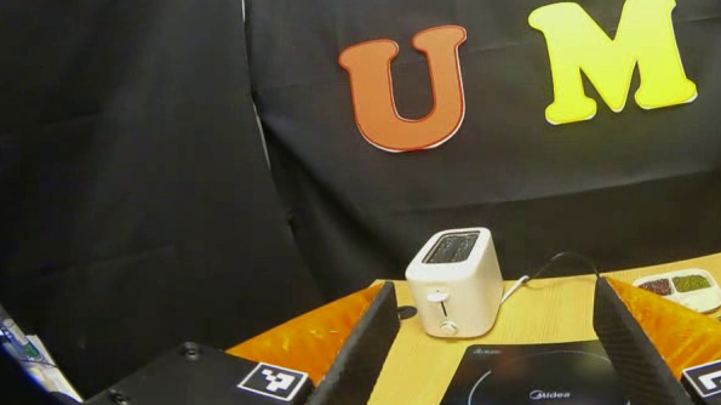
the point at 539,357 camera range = 459 millimetres
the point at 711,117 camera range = 532 millimetres
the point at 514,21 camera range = 661 millimetres
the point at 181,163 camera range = 837 millimetres
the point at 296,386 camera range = 87 millimetres
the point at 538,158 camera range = 737 millimetres
